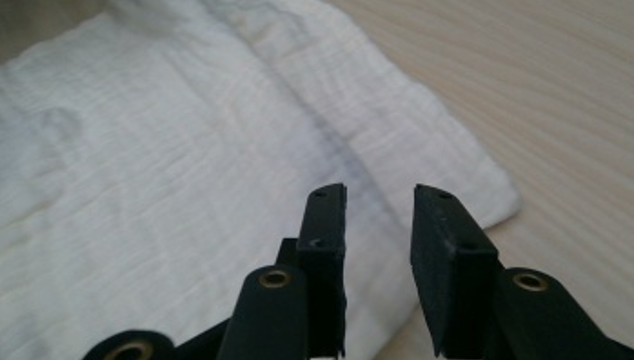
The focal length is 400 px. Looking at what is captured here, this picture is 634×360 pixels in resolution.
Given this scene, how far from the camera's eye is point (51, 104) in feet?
0.775

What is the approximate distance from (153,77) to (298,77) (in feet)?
0.286

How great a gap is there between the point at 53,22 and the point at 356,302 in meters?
0.287

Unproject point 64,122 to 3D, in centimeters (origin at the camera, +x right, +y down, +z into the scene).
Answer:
(-13.9, -3.2, 22.6)

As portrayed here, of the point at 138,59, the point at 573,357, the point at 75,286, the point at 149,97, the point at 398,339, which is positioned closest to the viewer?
the point at 573,357

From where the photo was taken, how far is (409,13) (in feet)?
0.828

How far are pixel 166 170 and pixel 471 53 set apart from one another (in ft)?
0.590

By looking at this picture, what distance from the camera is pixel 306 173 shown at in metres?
0.189

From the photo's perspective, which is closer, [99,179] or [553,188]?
[553,188]

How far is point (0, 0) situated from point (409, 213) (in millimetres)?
345

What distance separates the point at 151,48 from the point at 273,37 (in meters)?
0.078

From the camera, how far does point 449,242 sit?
0.236 ft

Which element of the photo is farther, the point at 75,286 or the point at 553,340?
the point at 75,286

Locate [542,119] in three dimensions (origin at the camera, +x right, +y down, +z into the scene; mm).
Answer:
(115, -31, 194)

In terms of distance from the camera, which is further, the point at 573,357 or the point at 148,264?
the point at 148,264

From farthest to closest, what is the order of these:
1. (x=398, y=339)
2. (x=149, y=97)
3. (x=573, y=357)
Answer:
(x=149, y=97), (x=398, y=339), (x=573, y=357)

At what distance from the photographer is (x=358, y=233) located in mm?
168

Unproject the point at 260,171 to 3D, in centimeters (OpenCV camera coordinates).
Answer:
(-2.7, -0.4, 19.2)

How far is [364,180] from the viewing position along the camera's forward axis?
0.183 metres

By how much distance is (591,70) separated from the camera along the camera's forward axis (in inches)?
8.31

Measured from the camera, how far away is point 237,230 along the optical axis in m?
0.175

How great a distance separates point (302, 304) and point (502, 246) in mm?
124

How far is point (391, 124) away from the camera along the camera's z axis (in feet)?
0.661
